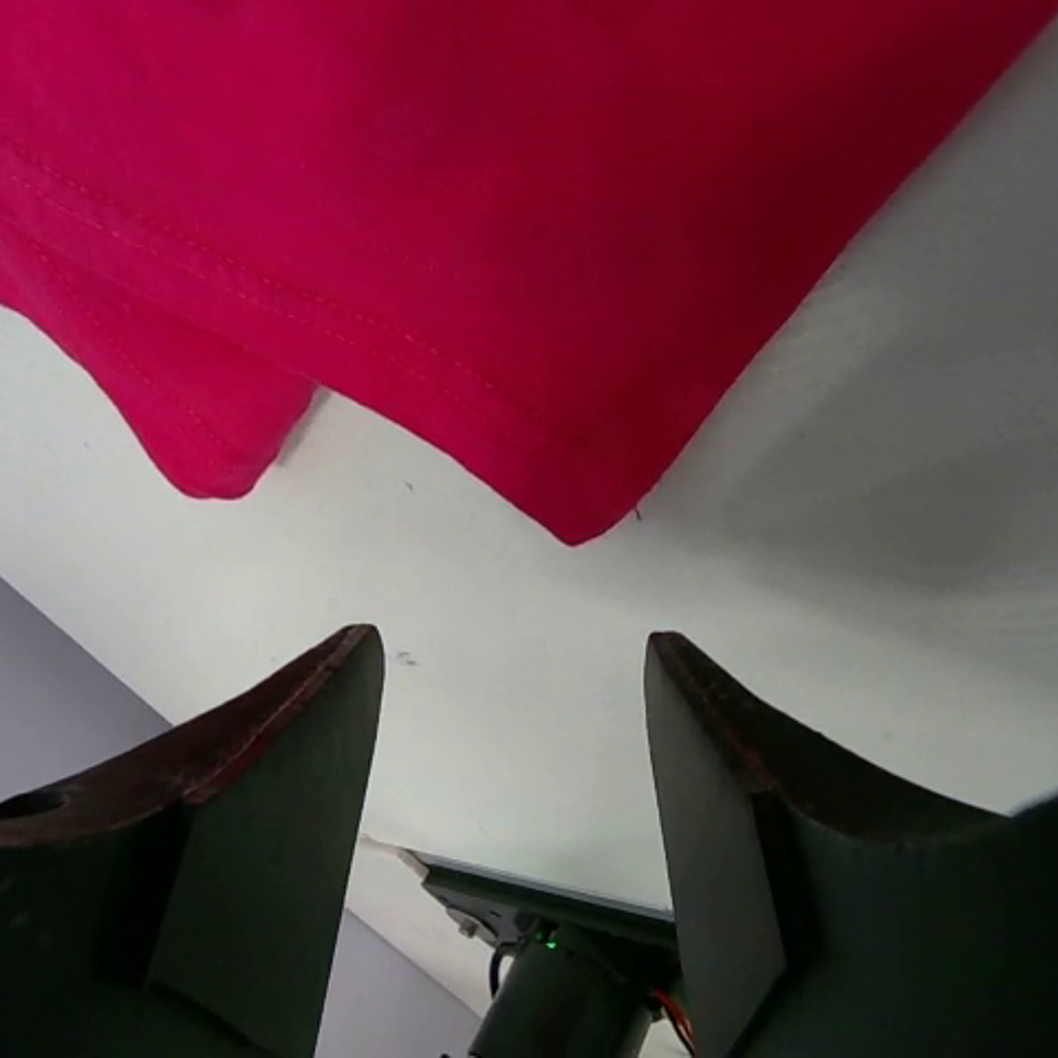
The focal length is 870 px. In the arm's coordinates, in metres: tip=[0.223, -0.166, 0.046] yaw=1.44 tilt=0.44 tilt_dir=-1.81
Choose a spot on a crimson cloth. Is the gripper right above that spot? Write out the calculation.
Crimson cloth: at (521, 225)
Where the gripper would land: (570, 546)
Gap right in the picture ≈ -0.007 m
Gap up in the picture ≈ 0.065 m
Picture right, in the arm's axes = (cos(yaw), sin(yaw)) = (cos(1.44), sin(1.44)) = (0.130, 0.991)
Picture up, in the arm's axes = (-sin(yaw), cos(yaw)) = (-0.991, 0.130)
Move = gap right × picture right + gap up × picture up = -0.007 × (0.130, 0.991) + 0.065 × (-0.991, 0.130) = (-0.065, 0.002) m
Target = tip + move = (0.223, -0.166) + (-0.065, 0.002) = (0.158, -0.164) m
Distance to move = √((-0.065)² + 0.002²) = 0.065 m
Lined up (within 0.02 m)? 0.065 ≥ 0.02, so no
